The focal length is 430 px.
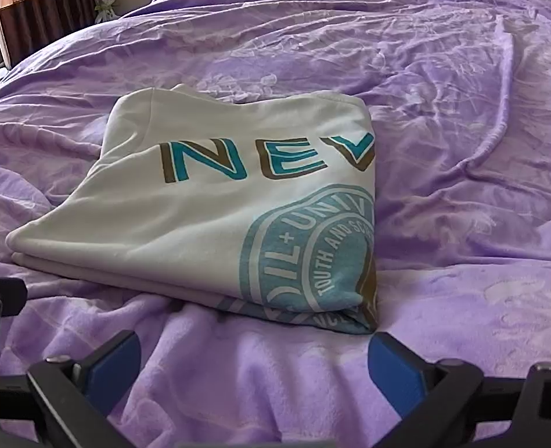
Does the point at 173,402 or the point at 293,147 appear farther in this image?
the point at 293,147

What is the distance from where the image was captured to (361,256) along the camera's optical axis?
27.1 centimetres

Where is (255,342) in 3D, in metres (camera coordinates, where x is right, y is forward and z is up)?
(-0.010, 0.224, -0.062)

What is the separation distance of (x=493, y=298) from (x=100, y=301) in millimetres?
227

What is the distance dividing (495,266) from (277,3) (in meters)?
0.70

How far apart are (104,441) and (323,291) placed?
19.6 cm

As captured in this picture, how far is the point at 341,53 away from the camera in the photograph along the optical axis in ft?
2.03

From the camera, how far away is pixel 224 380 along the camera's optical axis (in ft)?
0.65

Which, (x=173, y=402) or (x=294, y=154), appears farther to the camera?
(x=294, y=154)

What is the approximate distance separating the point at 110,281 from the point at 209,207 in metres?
0.09

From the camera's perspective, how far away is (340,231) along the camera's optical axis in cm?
27.6

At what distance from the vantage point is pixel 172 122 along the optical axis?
1.335ft

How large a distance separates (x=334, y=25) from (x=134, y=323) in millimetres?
648

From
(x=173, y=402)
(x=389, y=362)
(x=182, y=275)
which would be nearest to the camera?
(x=389, y=362)

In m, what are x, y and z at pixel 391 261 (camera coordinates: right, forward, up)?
(0.085, 0.309, -0.027)

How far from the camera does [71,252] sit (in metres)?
0.26

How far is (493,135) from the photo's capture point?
445 millimetres

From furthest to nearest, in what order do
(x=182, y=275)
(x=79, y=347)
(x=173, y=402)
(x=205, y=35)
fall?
(x=205, y=35) → (x=182, y=275) → (x=79, y=347) → (x=173, y=402)

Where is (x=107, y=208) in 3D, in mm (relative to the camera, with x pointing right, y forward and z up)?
(-119, 293, 11)

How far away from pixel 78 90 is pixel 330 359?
502 millimetres

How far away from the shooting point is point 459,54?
619 millimetres

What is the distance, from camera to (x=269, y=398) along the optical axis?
0.604ft

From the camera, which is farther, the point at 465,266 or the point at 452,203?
the point at 452,203
